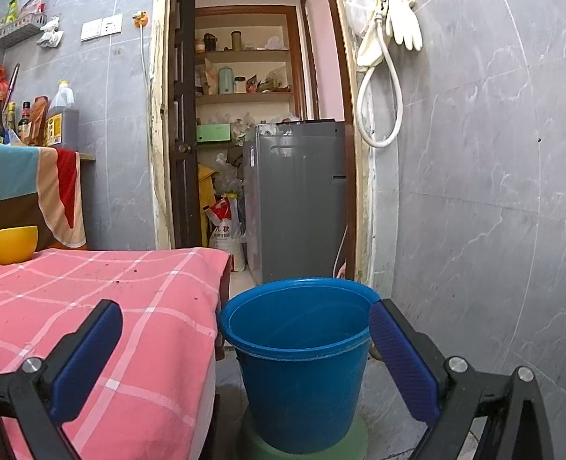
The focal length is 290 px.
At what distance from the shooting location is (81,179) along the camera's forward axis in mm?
805

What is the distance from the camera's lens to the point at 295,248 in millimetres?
1382

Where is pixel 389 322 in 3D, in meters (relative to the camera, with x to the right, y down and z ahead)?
(0.040, 0.034, 0.097)

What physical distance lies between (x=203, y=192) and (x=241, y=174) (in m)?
0.27

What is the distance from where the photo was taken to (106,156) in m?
0.81

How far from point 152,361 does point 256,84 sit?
2254 mm

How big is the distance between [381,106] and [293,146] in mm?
484

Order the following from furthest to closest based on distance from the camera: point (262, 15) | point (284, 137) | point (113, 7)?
point (262, 15)
point (284, 137)
point (113, 7)

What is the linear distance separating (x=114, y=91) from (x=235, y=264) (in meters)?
1.32

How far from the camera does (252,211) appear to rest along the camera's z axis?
5.040 ft

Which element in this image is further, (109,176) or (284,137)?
(284,137)

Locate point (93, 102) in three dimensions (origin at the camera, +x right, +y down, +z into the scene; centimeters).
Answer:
(-64.3, -44.7, 76.3)

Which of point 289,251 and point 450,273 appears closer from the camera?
point 450,273

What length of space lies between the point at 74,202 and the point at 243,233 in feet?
4.20

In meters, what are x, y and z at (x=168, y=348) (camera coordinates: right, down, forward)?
(-0.100, 0.109, 0.230)

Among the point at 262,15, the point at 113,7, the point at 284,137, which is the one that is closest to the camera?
the point at 113,7

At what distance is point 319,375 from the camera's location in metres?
0.35

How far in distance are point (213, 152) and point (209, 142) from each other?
85mm

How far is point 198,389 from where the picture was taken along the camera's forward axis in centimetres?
22.0

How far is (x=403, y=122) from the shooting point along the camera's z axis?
893mm

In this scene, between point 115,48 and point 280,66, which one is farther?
point 280,66

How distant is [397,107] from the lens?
83.1 centimetres

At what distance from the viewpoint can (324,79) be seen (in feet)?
5.69
